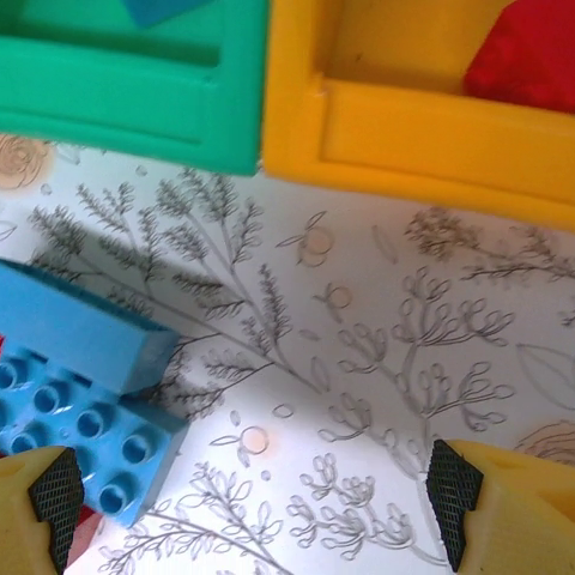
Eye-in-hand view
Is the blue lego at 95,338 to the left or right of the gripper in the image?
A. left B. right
A
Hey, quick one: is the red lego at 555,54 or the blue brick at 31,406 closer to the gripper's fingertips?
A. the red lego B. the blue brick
B
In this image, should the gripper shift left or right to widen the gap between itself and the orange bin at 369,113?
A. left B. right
A
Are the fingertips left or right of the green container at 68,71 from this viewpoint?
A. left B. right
B
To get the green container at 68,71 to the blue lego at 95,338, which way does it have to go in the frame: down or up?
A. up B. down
B
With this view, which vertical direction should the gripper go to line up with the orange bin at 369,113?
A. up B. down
A
